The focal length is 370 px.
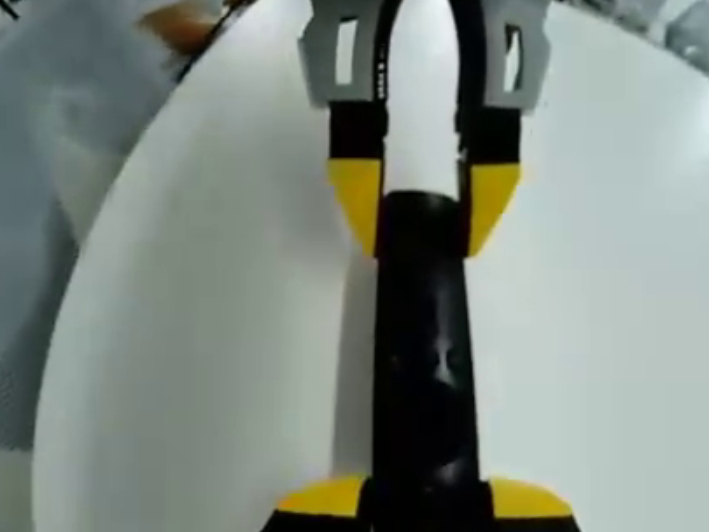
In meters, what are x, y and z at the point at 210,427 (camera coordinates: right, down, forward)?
(-0.068, 0.071, 0.149)

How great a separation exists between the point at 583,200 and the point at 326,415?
0.721ft

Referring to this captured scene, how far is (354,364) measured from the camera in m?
0.166

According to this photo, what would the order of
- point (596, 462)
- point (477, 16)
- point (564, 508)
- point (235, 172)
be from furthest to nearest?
point (235, 172) > point (596, 462) > point (477, 16) > point (564, 508)

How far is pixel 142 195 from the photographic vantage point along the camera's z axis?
0.718 feet

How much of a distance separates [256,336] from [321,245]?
0.194 feet

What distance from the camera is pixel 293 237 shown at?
201 millimetres

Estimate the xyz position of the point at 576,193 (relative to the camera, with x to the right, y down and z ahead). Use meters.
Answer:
(0.155, -0.055, 0.226)

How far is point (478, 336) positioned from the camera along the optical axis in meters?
0.173

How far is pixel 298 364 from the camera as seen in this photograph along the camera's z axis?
6.52 inches

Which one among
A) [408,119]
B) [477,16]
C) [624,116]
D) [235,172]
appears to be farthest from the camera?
[624,116]

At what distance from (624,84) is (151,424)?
56.8cm

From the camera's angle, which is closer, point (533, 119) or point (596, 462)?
point (596, 462)

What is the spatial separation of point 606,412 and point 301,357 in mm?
159

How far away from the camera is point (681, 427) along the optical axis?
140 mm

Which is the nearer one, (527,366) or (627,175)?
(527,366)

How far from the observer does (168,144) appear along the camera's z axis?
0.244 meters

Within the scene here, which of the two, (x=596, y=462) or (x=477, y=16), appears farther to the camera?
(x=596, y=462)

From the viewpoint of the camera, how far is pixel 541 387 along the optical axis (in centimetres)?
15.8

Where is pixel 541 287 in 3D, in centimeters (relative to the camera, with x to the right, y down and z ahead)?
(10.3, 1.1, 18.7)

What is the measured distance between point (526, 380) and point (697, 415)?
0.437 ft

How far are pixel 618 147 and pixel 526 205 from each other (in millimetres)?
153

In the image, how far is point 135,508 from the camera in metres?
0.126
